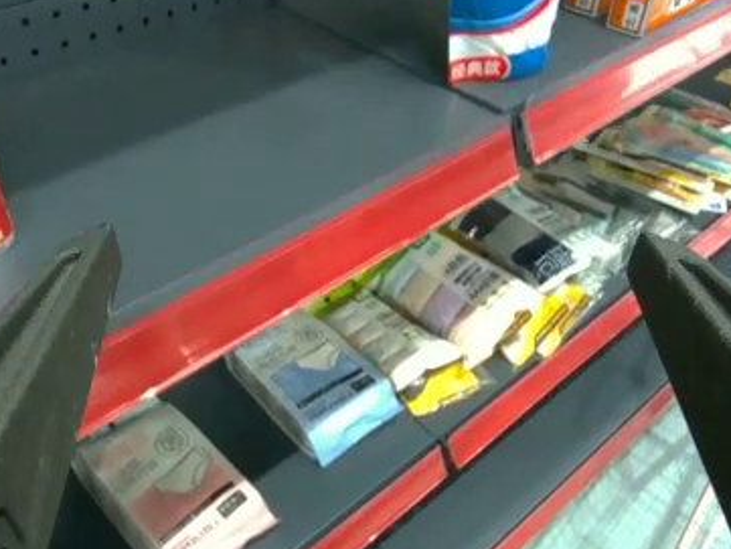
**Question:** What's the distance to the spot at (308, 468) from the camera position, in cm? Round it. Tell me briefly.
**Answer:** Depth: 74 cm.

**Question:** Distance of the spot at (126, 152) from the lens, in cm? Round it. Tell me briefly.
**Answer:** The depth is 44 cm.

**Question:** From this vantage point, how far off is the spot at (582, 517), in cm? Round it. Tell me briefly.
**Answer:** That's 127 cm.

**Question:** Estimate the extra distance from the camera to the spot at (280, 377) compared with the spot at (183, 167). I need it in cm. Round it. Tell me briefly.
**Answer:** Depth difference is 35 cm.

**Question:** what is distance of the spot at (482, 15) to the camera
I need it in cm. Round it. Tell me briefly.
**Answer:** I'd say 48 cm.

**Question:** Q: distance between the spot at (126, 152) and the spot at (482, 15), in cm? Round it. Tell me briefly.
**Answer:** Straight line: 27 cm.

